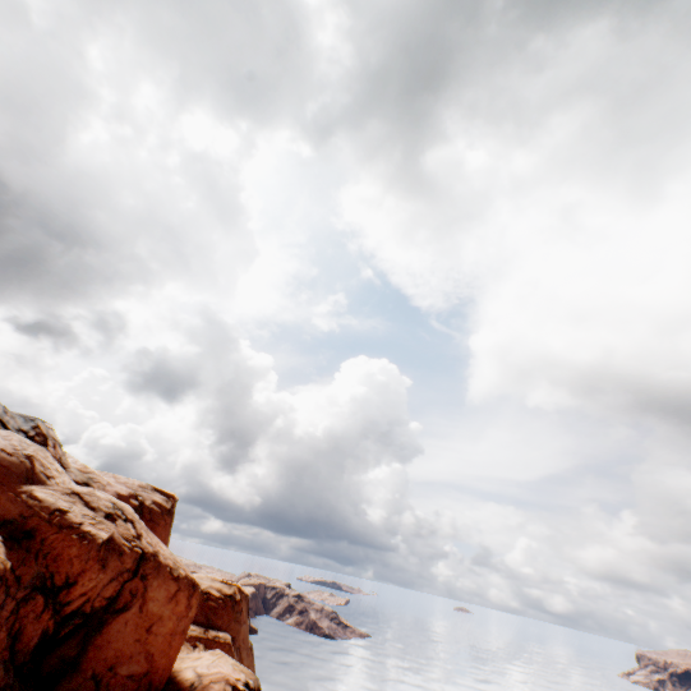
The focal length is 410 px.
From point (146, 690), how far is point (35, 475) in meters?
16.8

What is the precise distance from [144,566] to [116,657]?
541 cm

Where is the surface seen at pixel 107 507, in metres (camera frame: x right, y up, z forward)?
(-17.50, -11.95, 28.27)

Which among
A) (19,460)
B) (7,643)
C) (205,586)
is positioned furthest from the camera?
(205,586)

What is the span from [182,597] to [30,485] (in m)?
14.3

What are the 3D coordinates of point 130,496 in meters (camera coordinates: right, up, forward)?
(-19.67, -13.82, 35.33)

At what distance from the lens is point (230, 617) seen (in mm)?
46865

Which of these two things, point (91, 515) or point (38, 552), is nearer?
point (38, 552)

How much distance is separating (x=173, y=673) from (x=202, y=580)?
20399 millimetres

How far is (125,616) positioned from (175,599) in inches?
167

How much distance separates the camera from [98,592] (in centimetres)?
2384

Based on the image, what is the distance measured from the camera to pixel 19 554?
2090cm

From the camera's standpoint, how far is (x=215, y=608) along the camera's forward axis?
151 feet

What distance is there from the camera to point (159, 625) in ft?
91.5

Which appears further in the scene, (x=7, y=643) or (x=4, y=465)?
(x=4, y=465)

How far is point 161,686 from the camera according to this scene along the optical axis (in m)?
27.9

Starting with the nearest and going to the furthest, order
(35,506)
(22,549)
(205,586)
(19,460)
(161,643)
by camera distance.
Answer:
(22,549) → (35,506) → (19,460) → (161,643) → (205,586)

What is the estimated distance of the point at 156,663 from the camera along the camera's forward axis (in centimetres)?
2719

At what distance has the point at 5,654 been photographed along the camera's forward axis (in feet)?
59.2

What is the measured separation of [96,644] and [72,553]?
7.11 metres

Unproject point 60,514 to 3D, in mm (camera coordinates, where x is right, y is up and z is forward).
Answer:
(-17842, -10572, 23874)

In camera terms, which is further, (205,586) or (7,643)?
(205,586)

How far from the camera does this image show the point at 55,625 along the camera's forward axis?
70.1ft
